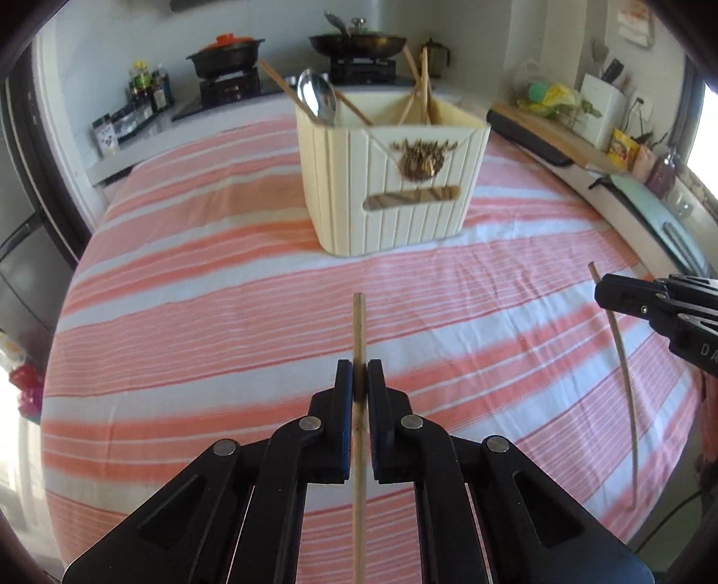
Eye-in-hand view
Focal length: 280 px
Measure how much further back point (374, 65) is relative to point (329, 289).
a) 42.0 centimetres
b) 24.4 centimetres
a
i need the depth for point (227, 385)
a) 8.9 centimetres
b) 4.4 centimetres
c) 18.2 centimetres
c
how far away is point (227, 385) from point (214, 389)
(in centimetres)
1.1 centimetres.
